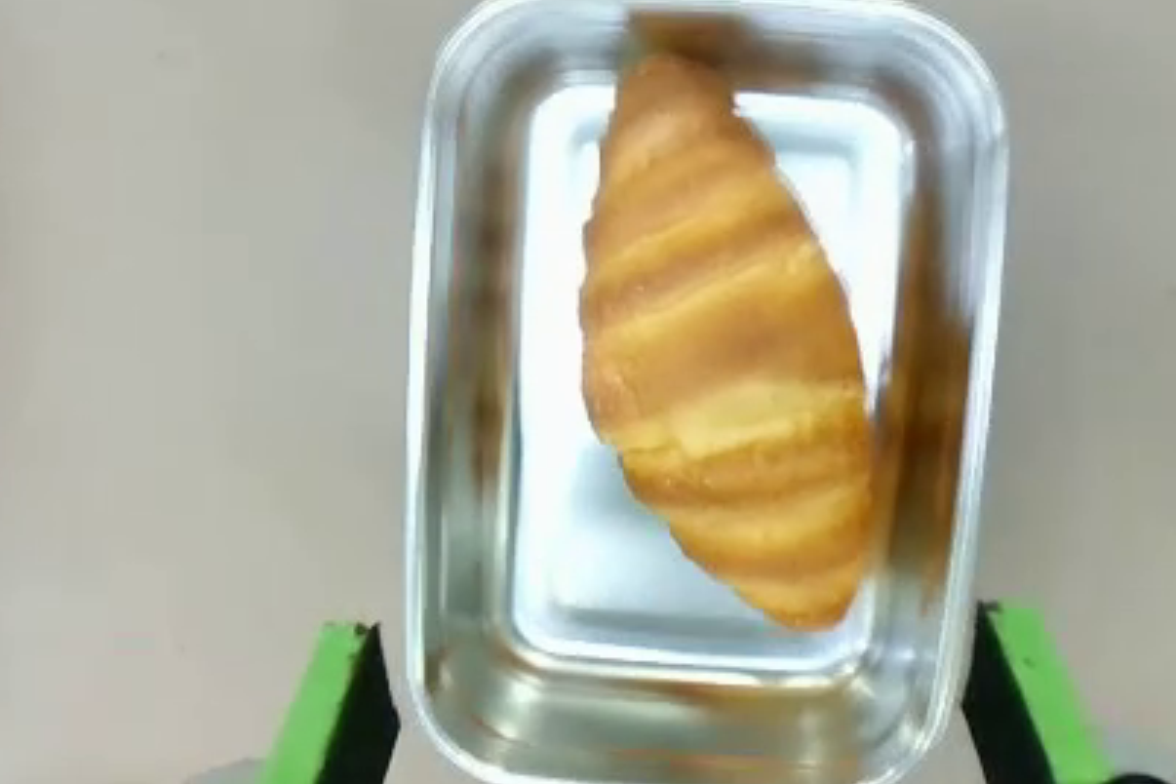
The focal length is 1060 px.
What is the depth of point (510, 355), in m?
0.277
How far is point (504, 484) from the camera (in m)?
0.278
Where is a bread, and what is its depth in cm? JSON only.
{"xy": [726, 337], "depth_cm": 23.3}
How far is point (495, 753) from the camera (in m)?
0.244
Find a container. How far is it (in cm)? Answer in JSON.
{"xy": [454, 504], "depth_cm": 25.2}
